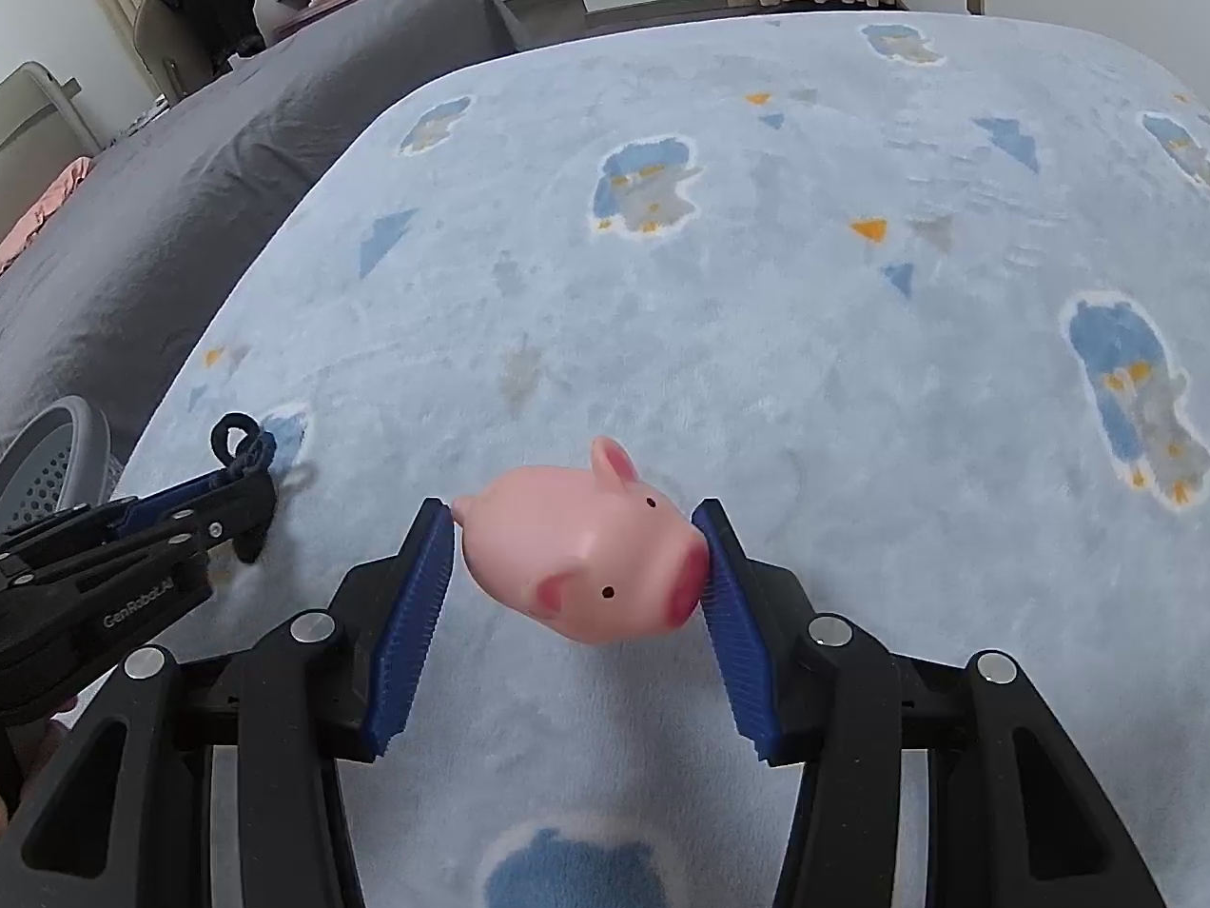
distant one of the pink rubber pig toy seen at x=592, y=558, the blanket seen at x=806, y=325:
blanket
the pink rubber pig toy seen at x=592, y=558 width estimate (cm):
4.0
